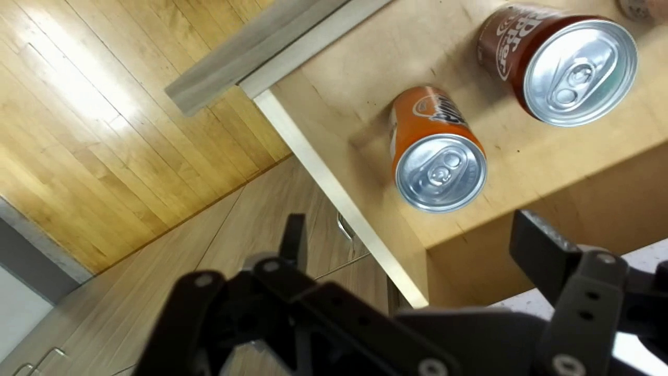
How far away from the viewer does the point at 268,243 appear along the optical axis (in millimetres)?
650

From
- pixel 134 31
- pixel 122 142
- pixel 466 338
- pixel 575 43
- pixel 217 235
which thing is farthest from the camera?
pixel 122 142

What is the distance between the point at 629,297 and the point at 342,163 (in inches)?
7.80

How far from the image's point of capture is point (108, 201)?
1.30 meters

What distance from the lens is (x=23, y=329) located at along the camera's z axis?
1330 millimetres

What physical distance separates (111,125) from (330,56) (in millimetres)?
1093

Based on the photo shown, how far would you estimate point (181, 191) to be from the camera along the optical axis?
4.051ft

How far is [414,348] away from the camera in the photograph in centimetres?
7.5

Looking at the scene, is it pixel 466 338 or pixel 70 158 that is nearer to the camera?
pixel 466 338

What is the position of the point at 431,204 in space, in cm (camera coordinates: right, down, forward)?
(5.8, 1.0, 23.3)

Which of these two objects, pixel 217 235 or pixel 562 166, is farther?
pixel 217 235

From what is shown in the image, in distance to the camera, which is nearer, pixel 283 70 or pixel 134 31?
pixel 283 70

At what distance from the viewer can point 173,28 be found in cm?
99.4

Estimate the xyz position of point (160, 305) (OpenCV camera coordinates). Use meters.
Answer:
(-0.337, 0.224, 0.732)

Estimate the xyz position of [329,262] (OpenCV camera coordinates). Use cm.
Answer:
(-1.0, 9.4, 48.1)

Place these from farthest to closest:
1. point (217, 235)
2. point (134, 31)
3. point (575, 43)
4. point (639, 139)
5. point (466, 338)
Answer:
point (134, 31) → point (217, 235) → point (639, 139) → point (575, 43) → point (466, 338)

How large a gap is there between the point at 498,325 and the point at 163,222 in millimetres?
1372

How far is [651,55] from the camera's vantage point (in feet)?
0.93

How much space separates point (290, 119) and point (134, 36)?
100.1 cm

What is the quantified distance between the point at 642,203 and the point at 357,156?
0.24 meters

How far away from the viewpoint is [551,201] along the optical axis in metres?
0.34

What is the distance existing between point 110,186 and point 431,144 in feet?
4.34

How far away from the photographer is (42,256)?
1447 millimetres
